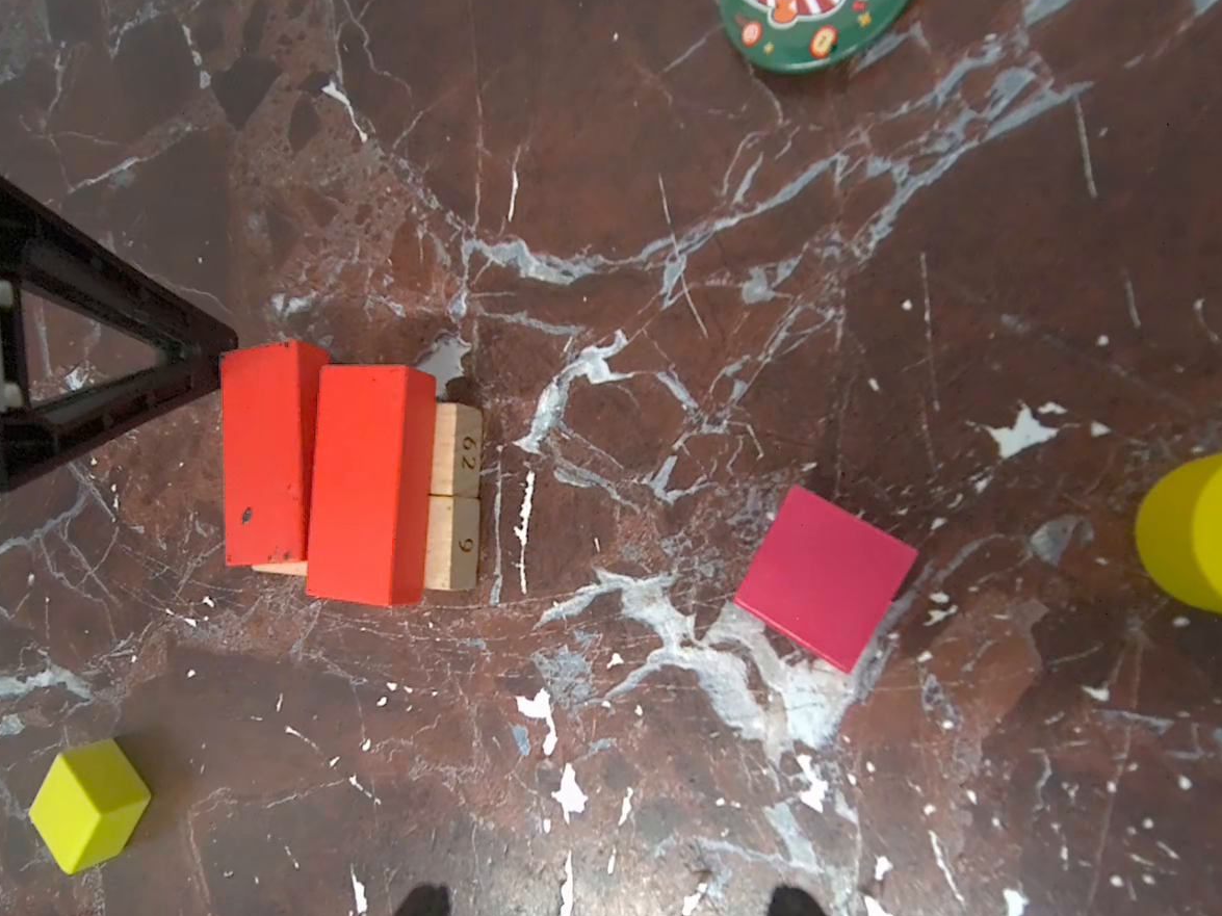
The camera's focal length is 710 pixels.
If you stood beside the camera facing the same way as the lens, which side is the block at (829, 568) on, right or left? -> right
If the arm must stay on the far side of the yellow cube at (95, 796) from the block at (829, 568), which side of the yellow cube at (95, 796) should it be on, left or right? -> left
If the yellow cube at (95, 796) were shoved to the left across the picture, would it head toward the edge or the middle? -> the edge
